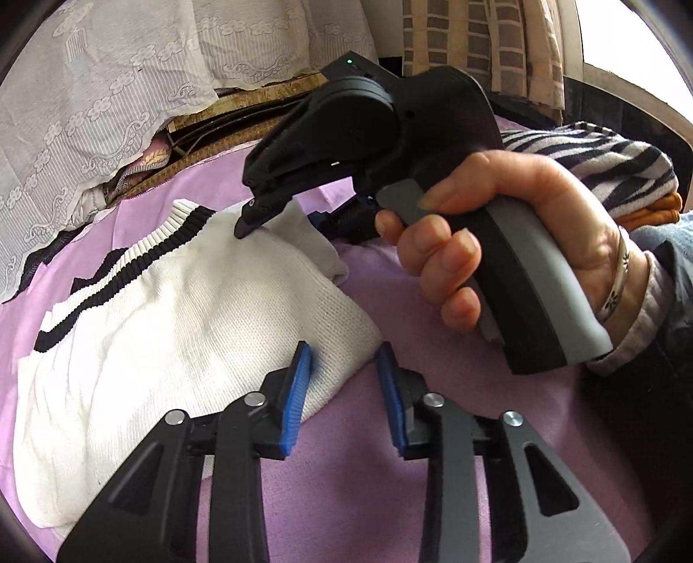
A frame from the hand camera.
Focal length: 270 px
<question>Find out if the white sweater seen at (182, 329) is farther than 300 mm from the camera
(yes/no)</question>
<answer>no</answer>
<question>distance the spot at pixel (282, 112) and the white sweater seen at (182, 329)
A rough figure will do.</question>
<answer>approximately 53 cm</answer>
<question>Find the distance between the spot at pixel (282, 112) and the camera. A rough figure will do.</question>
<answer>approximately 49 cm</answer>
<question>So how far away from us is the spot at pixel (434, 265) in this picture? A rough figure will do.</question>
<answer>approximately 9 cm</answer>
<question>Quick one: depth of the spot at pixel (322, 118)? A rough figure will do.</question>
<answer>approximately 9 cm</answer>
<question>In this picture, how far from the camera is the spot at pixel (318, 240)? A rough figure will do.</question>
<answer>approximately 18 cm</answer>
